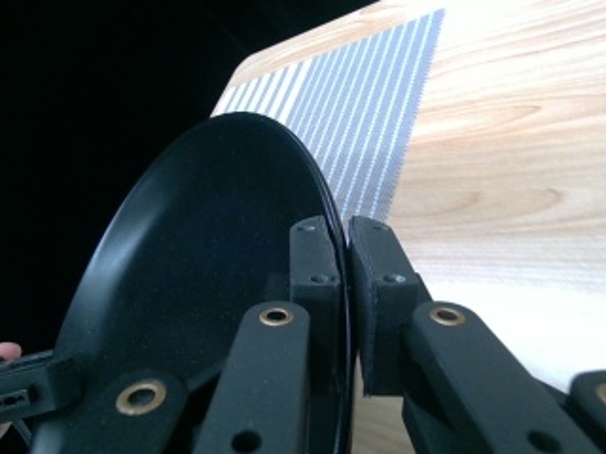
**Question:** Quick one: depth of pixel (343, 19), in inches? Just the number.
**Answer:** 17.8

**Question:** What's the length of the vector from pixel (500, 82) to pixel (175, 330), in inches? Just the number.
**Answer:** 10.0

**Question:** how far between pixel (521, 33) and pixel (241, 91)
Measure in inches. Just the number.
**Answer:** 13.1

